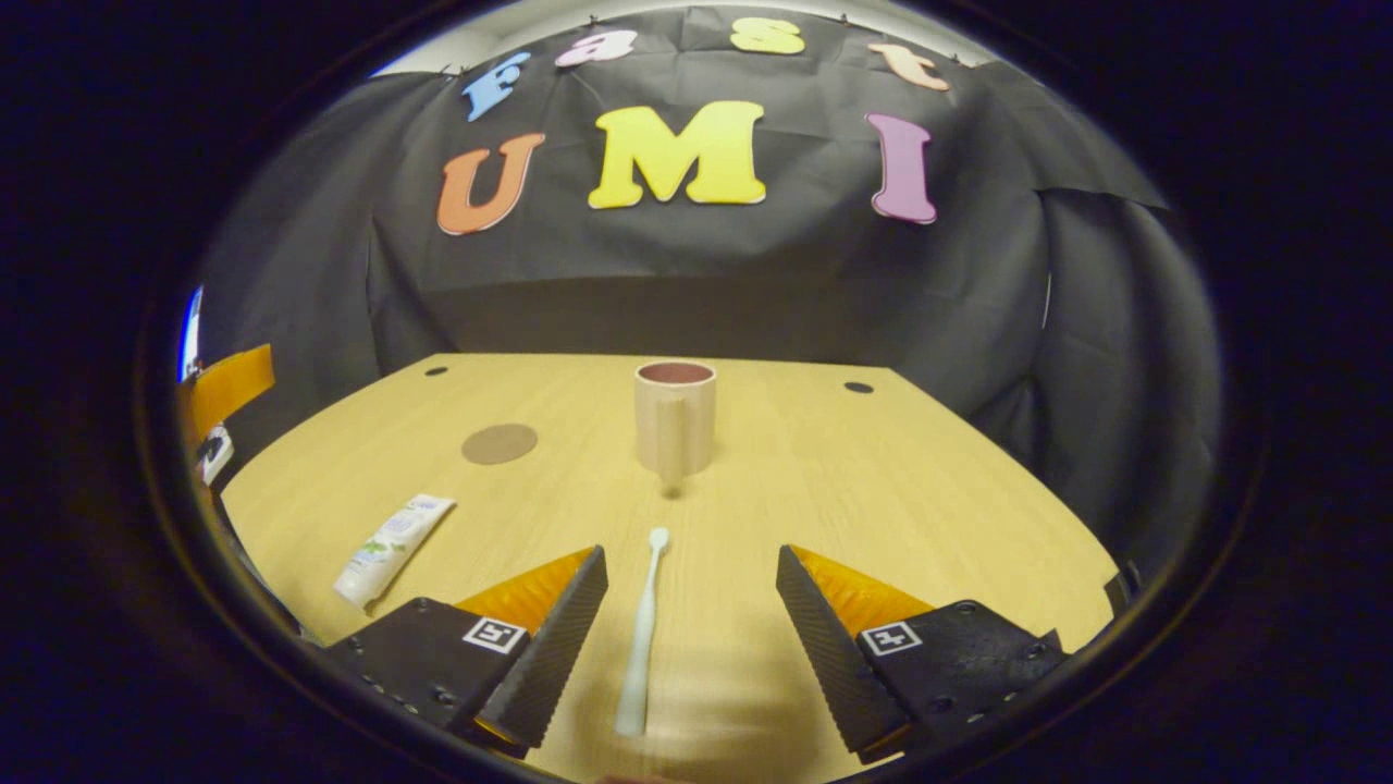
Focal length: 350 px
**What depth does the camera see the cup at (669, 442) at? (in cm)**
Around 27.9 cm.

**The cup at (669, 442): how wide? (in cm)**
Approximately 7.0 cm.

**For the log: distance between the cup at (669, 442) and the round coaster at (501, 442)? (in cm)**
My estimate is 23.1 cm.

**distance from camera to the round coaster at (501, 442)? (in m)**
Looks like 0.366 m.

